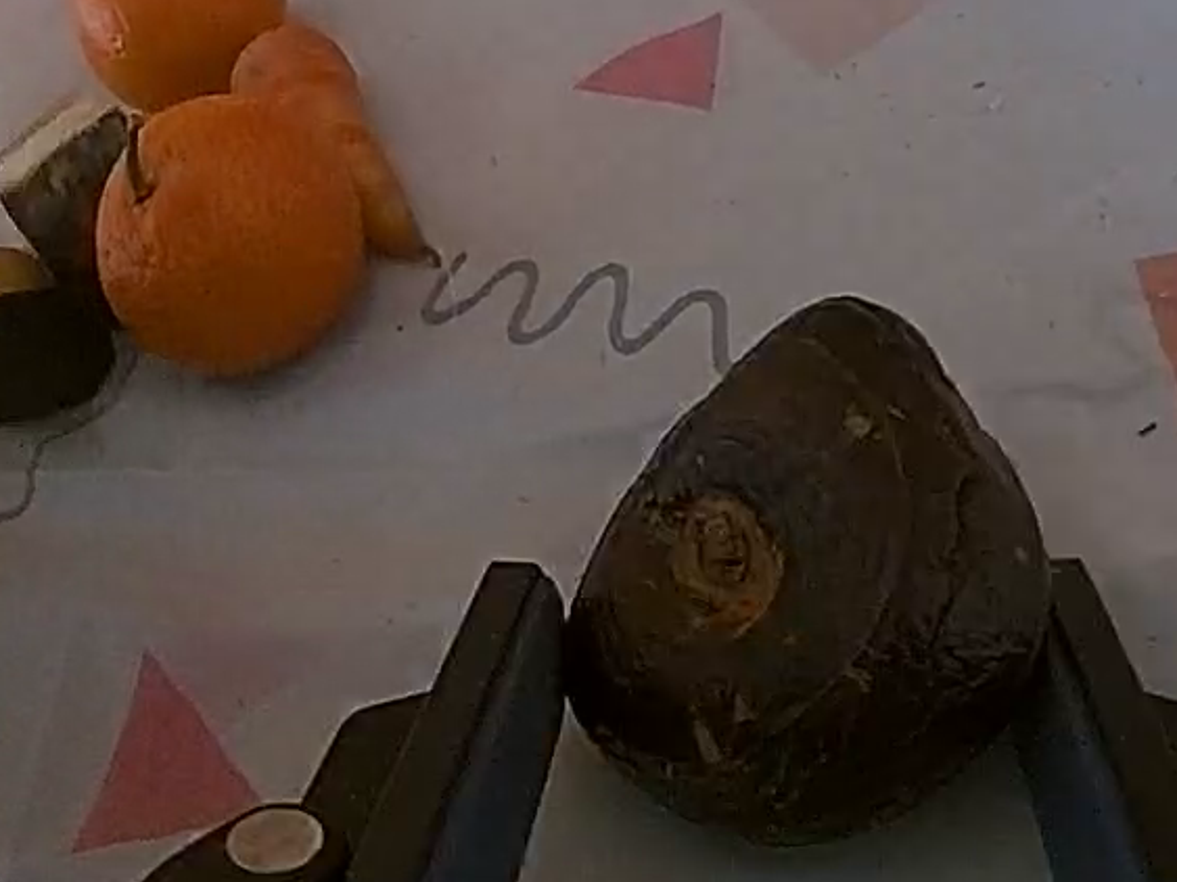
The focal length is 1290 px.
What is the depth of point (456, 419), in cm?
15.7
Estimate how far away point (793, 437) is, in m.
0.11
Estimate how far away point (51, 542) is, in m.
0.16
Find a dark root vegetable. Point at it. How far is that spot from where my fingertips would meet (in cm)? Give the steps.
Where the fingertips would meet: pixel (791, 604), depth ≈ 12.9 cm
Dark root vegetable: pixel (810, 571), depth ≈ 10.2 cm
Forward = object depth − fingertip depth = 10.2 − 12.9 = -2.7 cm
Right of the fingertips ≈ 0.1 cm
Down from the fingertips ≈ -1.1 cm
Straight-line distance = √(forward² + right² + down²) = √((-2.7)² + 0.1² + (-1.1)²) = 2.9 cm
